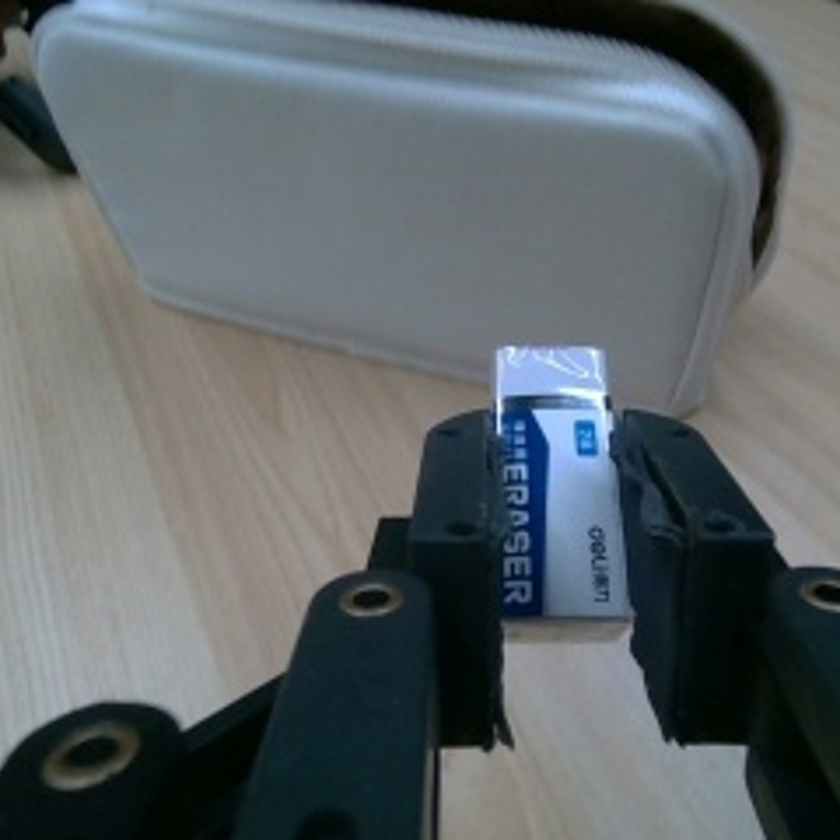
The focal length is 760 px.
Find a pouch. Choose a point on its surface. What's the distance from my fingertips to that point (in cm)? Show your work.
Where the fingertips would meet: at (556, 464), depth ≈ 11.2 cm
Pouch: at (418, 183), depth ≈ 19.6 cm
Ahead = object depth - fingertip depth = 19.6 - 11.2 = 8.4 cm
Right of the fingertips ≈ -2.9 cm
Down from the fingertips ≈ -6.7 cm
Distance = sqrt(ahead^2 + right^2 + down^2) = sqrt(8.4^2 + (-2.9)^2 + (-6.7)^2) = 11.1 cm
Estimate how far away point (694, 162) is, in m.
0.168
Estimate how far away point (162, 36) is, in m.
0.192
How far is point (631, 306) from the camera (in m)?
0.204
